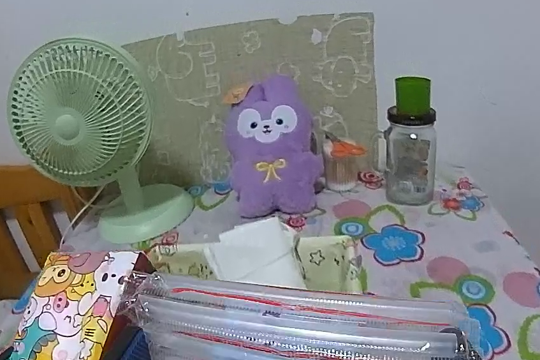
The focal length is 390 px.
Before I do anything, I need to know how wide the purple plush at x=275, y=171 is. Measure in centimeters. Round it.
about 12 centimeters
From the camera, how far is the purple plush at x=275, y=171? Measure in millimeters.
about 567 millimeters
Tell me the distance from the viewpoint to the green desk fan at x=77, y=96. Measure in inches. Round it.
about 16 inches
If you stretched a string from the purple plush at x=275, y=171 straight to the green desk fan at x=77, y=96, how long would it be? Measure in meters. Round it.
about 0.30 meters
